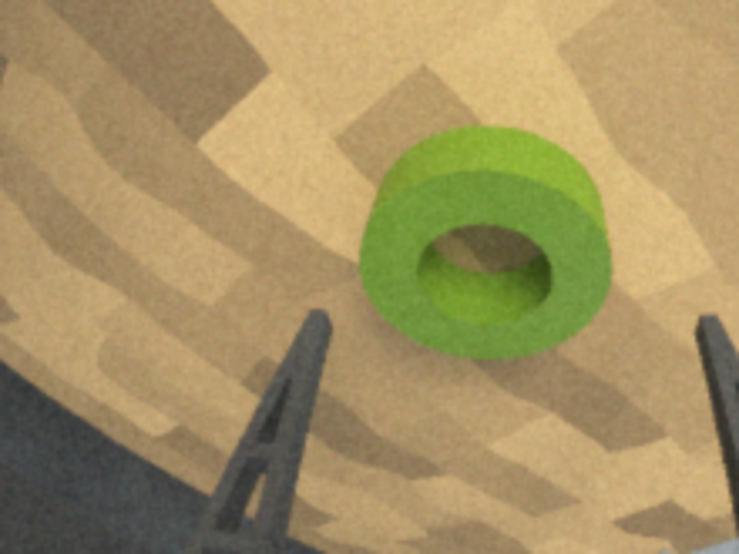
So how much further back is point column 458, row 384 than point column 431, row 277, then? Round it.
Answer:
My estimate is 0.05 m.
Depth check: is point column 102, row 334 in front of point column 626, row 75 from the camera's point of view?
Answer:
No.
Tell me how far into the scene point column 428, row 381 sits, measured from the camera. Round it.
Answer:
The depth is 0.20 m.
